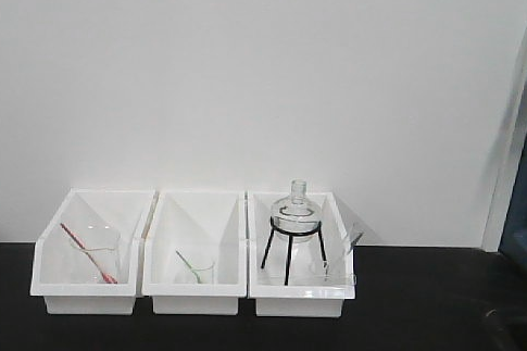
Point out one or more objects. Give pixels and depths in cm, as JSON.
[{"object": "small beaker in middle bin", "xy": [192, 273], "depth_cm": 89.5}, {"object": "red stirring rod", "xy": [99, 268], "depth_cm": 90.7}, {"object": "glass beaker in left bin", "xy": [102, 242], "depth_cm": 98.3}, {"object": "round glass flask", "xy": [298, 212], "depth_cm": 83.4}]
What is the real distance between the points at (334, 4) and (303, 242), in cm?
42.0
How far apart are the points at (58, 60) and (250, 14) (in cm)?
32.4
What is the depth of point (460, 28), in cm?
85.2
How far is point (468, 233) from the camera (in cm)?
100.6
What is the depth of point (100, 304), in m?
0.814
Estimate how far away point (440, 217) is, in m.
0.993
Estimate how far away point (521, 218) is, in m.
0.945
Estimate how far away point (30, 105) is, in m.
0.916
